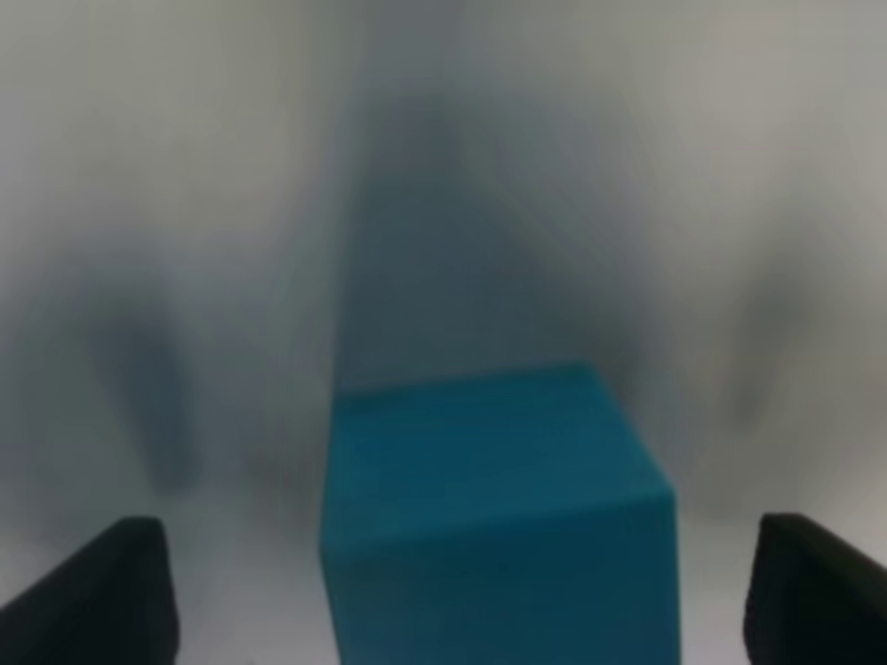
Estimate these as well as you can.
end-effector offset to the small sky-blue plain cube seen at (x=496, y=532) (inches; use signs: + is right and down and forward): 0.1, -0.8, -1.0
